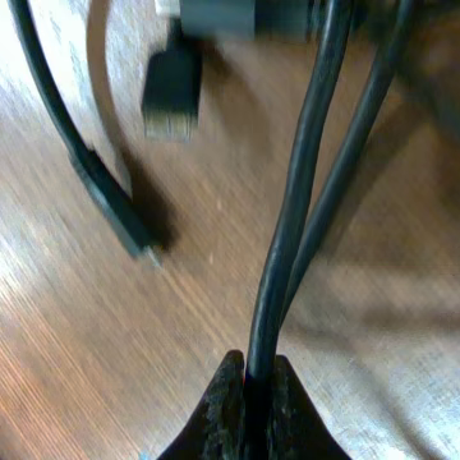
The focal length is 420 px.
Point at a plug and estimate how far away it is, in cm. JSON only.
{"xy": [170, 100], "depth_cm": 11.3}
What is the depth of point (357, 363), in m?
0.122
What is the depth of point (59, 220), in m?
0.156
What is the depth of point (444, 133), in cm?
10.3
